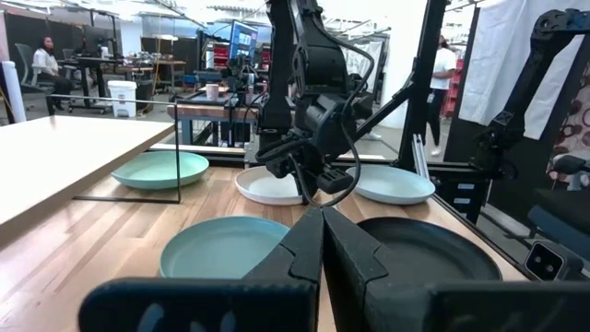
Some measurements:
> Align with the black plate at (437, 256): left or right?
Easy: right.
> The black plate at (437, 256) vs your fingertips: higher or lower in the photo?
The black plate at (437, 256) is lower in the photo.
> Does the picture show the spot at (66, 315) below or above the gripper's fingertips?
The spot at (66, 315) appears below the gripper's fingertips in the picture.
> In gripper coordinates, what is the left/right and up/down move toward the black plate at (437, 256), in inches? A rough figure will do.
Move the gripper 8 in to the right and 8 in down.
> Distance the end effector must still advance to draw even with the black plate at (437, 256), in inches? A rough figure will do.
The black plate at (437, 256) is 11 in ahead.
